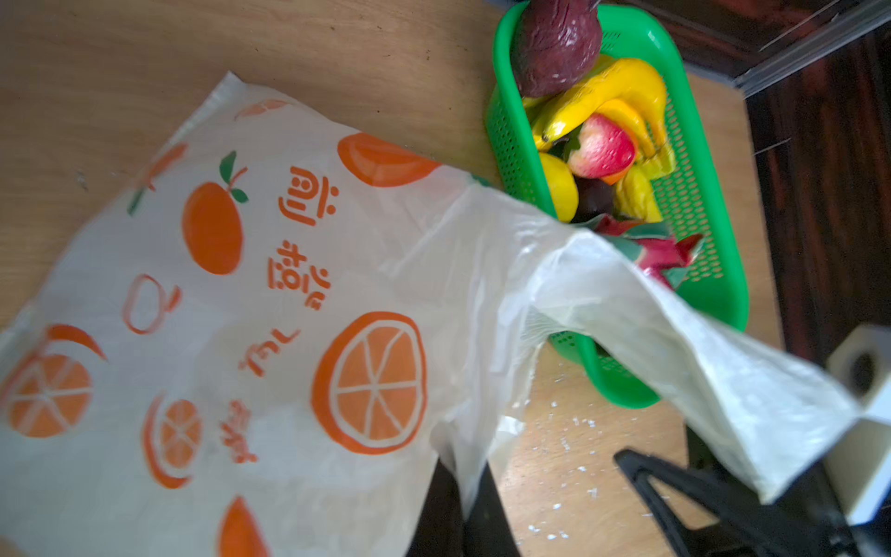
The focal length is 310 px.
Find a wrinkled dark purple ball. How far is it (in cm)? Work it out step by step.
Pixel: (555, 49)
Edges: (511, 48), (599, 48)
Span in pixels = 599 - 511 = 88 px
Physical span ≈ 7.3 cm
Distance from the camera = focal length × physical span / span in pixels = 310 × 7.3 / 88 = 25.7 cm
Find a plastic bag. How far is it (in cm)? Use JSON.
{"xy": [283, 268], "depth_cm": 14.2}
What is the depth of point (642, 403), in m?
0.289
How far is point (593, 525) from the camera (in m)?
0.370
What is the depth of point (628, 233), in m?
0.318
